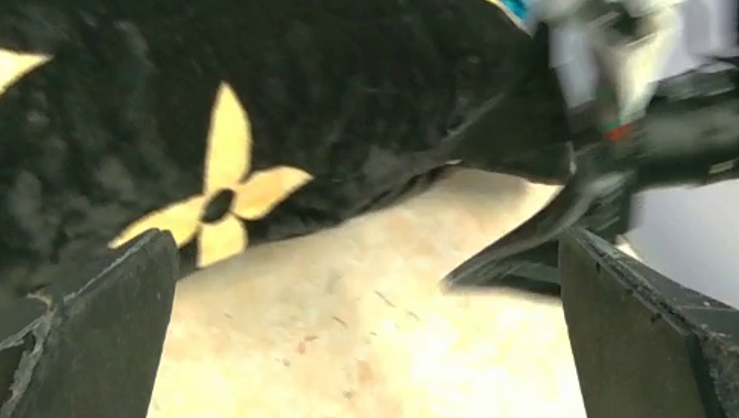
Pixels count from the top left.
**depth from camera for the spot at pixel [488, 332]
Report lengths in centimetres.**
Looks like 65.7 centimetres.

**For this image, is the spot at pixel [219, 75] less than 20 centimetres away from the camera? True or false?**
False.

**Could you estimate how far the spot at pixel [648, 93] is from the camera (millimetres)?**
It's roughly 322 millimetres from the lens.

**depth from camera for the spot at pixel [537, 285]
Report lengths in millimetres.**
I'd estimate 351 millimetres.

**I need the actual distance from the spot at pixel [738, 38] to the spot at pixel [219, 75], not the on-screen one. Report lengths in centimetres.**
Just about 30.1 centimetres.

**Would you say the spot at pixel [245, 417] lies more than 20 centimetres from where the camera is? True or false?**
True.

